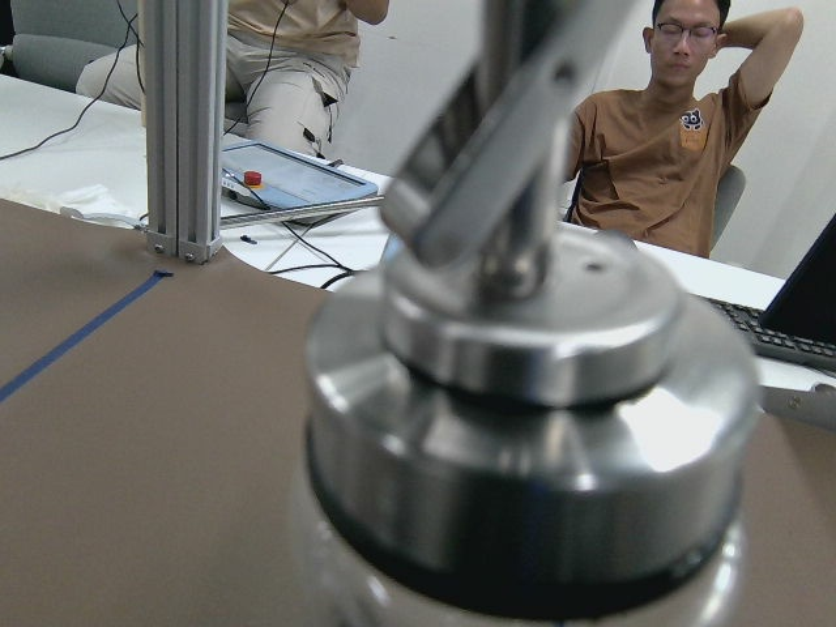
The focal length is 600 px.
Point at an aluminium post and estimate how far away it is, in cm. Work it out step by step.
Location: (183, 129)
Endpoints: (146, 131), (222, 131)
Apparent size = 222 - 146 = 76 px
Real size ≈ 6.7 cm
Depth = focal length · real size / apparent size = 600 · 6.7 / 76 = 52.9 cm
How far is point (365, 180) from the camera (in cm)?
113.5
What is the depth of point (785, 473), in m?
0.52
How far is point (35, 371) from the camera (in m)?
0.44
